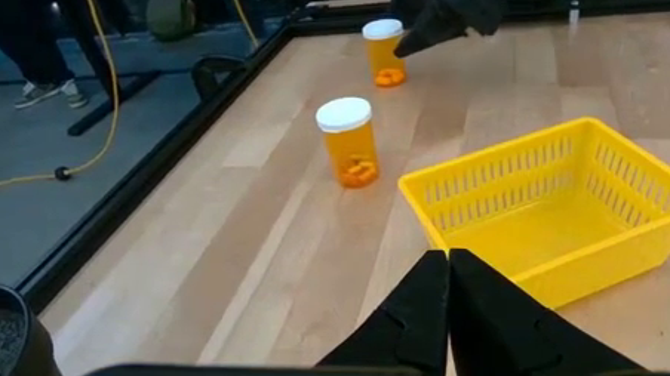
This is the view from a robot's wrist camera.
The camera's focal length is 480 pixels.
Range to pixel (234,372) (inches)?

1.5 in

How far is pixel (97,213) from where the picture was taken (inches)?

17.0 in

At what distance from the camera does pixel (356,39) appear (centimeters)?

70.0 cm

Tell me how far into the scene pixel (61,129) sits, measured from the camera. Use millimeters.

3069 mm

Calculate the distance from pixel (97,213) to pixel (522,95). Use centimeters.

41.4 cm

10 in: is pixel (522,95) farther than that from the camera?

yes

